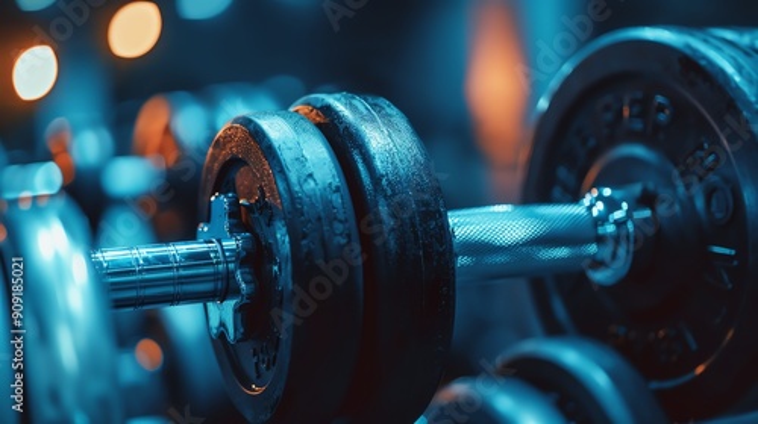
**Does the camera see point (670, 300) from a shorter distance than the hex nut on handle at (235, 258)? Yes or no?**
no

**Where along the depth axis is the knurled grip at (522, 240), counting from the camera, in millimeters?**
Roughly 593 mm from the viewpoint.

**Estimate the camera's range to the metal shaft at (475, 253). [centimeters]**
I'd estimate 57.6 cm.

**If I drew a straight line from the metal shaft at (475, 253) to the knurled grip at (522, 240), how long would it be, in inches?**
About 1.1 in, straight-line.

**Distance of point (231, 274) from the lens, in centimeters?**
Roughly 53.6 cm.

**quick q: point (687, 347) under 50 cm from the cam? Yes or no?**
no

